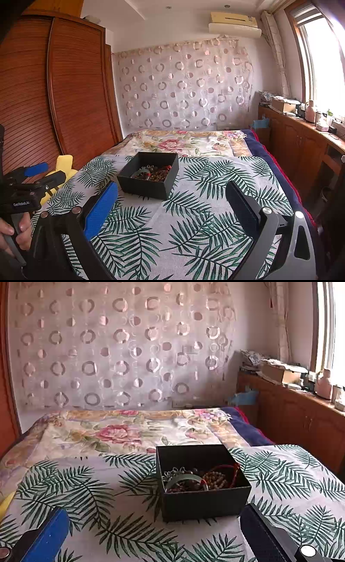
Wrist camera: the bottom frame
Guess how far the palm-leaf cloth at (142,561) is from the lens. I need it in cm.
21.7 cm.

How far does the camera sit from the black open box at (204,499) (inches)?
10.7 in.

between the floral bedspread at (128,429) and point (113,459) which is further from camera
The floral bedspread at (128,429).

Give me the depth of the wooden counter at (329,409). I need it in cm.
117.7 cm.

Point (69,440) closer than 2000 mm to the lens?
Yes.

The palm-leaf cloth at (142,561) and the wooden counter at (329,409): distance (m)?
1.501 m.

